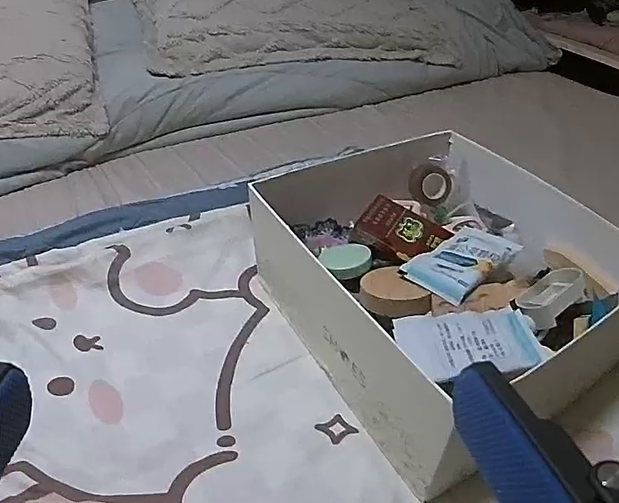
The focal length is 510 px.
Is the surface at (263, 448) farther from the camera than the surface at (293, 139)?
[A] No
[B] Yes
[A] No
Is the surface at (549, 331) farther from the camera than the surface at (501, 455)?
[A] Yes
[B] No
[A] Yes
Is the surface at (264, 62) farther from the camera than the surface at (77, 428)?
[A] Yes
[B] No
[A] Yes
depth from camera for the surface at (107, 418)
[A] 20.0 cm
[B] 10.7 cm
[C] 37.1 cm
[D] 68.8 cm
[C] 37.1 cm
